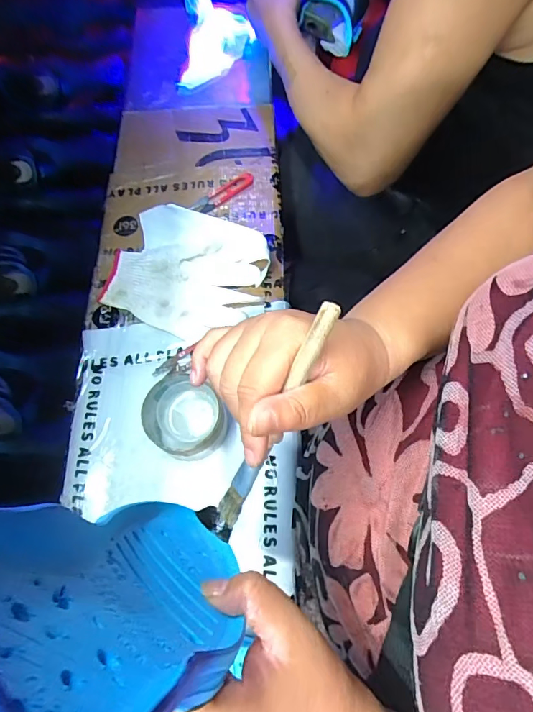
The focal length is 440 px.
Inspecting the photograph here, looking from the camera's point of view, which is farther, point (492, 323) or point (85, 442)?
point (85, 442)

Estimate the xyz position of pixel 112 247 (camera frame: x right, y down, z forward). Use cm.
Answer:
(-20.9, -14.8, 59.7)

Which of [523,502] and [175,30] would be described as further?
[175,30]

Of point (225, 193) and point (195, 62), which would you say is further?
point (195, 62)

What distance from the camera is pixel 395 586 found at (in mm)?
276

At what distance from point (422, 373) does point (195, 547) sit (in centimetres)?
19.9

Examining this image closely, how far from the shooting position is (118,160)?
65.6 cm

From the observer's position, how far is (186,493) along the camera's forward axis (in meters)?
0.475

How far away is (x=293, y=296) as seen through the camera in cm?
57.1

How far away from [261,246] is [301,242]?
0.587 ft

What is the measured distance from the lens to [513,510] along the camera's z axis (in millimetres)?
182

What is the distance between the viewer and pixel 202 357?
29.0 cm

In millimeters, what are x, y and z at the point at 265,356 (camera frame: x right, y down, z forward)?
(-1, 0, 240)

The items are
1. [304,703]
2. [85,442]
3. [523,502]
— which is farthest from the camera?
[85,442]

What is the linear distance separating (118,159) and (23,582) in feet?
2.146

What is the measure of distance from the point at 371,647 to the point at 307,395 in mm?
192

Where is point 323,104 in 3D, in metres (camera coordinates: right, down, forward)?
(0.065, -0.284, 0.498)

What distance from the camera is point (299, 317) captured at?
247 mm

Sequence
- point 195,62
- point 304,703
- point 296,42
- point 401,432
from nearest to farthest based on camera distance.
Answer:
1. point 304,703
2. point 401,432
3. point 296,42
4. point 195,62

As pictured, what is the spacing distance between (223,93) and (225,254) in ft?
1.068

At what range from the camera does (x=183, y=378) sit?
47.1 centimetres

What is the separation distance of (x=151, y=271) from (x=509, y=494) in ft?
1.584

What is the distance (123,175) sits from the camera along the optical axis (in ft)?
2.116
